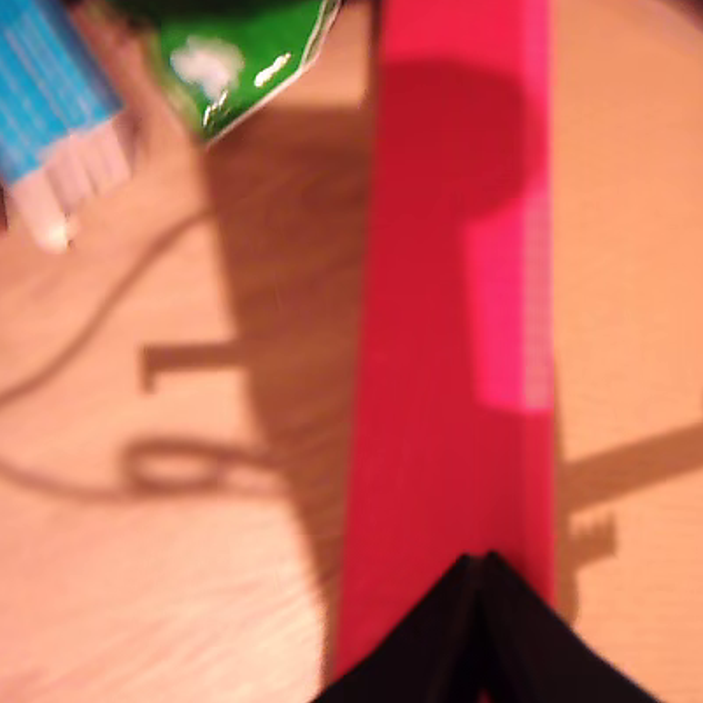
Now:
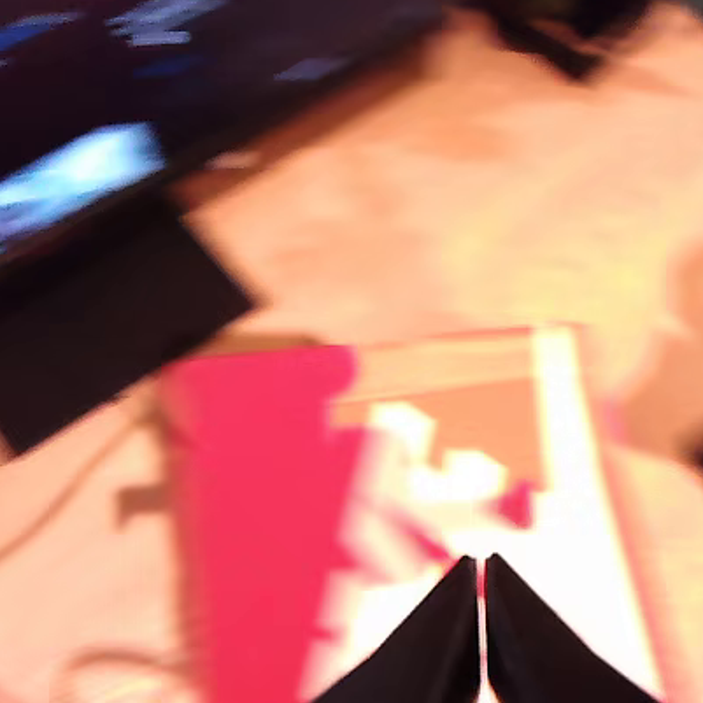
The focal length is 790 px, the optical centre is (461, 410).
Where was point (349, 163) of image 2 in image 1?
out of view
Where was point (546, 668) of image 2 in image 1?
on the gripper
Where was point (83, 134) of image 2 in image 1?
out of view
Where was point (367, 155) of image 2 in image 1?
out of view
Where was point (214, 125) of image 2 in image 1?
out of view
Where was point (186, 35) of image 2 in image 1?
out of view
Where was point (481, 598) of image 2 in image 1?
on the gripper
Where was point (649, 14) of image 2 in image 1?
out of view
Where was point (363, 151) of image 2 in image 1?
out of view
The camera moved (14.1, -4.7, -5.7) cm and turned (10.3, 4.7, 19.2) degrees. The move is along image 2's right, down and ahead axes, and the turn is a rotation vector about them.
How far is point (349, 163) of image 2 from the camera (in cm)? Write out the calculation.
Same point in image 1: out of view, so can't triangulate
Depth: about 57.8 cm
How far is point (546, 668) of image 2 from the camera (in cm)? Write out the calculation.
Same point in image 1: it moves with the camera, so can't triangulate
Depth: about 9.1 cm
